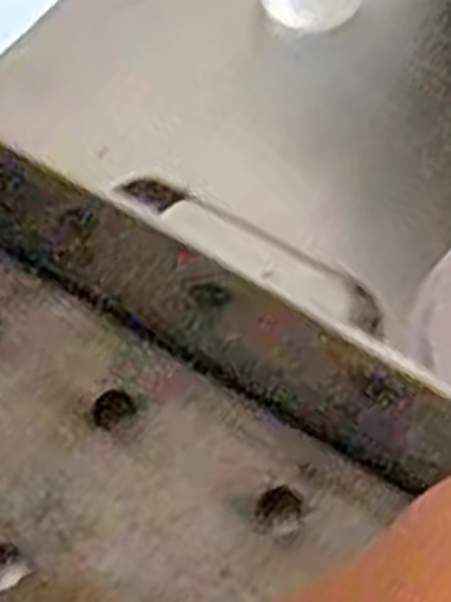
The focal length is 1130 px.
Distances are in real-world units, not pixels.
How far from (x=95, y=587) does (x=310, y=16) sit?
265mm

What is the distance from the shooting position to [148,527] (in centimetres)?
37.2

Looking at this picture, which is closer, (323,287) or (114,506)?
(323,287)

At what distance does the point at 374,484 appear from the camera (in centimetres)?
36.4

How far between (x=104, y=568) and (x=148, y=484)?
0.104 feet

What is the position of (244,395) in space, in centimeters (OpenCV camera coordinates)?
(0.7, 3.3, 38.9)

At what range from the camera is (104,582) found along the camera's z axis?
0.365 metres

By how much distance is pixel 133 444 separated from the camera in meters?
0.390

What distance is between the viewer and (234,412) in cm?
38.5

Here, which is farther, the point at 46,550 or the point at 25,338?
the point at 25,338

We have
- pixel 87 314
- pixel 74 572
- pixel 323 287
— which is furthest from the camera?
pixel 87 314

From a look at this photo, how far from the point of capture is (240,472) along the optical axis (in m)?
0.373

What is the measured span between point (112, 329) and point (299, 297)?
0.117m

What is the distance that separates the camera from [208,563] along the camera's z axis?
1.181 feet

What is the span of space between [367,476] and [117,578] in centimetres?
8.8

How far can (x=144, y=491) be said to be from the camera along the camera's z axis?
37.9 cm

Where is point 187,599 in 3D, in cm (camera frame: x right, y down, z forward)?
(-1.2, 9.5, 35.5)

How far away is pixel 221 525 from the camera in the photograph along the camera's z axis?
365mm

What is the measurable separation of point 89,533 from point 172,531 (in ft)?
0.094

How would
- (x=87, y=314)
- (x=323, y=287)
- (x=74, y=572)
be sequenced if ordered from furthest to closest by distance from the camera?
1. (x=87, y=314)
2. (x=74, y=572)
3. (x=323, y=287)

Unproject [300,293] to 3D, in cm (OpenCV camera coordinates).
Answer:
(2.1, -0.2, 31.5)

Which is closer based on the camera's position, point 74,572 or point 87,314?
point 74,572

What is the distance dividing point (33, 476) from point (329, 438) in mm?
103
